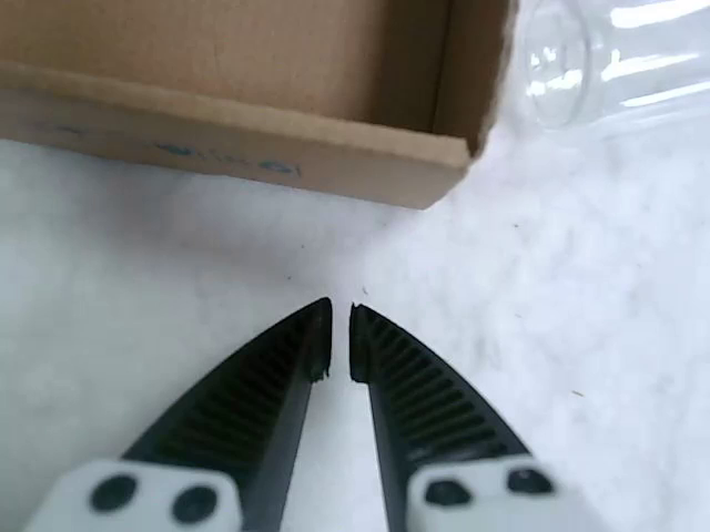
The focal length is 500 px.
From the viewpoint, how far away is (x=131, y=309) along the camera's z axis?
159mm

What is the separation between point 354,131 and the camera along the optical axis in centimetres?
9.9

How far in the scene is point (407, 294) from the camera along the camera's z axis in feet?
0.538

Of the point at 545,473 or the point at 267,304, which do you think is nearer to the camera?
the point at 545,473

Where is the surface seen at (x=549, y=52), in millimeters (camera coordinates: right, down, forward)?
(59, -68, 161)

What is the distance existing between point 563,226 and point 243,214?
106 millimetres

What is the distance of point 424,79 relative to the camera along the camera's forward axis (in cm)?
16.1

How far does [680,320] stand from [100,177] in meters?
0.196

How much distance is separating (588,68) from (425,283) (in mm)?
86

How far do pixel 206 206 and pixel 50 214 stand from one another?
0.049m

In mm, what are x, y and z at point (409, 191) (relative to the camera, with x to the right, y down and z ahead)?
(12, -20, 135)

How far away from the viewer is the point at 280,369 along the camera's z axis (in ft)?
0.373

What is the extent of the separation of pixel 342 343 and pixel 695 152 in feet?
0.445

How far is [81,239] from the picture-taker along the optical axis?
160 millimetres

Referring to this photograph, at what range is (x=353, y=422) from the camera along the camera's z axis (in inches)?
6.43

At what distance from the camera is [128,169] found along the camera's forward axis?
162mm

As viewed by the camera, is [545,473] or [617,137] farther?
[617,137]

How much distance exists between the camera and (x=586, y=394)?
16.4cm

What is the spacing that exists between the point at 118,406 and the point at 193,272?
4.8 centimetres

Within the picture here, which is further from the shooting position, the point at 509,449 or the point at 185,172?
the point at 185,172

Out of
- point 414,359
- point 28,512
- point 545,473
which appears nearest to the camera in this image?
point 545,473

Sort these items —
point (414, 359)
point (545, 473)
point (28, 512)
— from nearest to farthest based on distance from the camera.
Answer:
1. point (545, 473)
2. point (414, 359)
3. point (28, 512)

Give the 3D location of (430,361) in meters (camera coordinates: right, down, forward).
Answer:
(0.015, 0.022, 0.114)
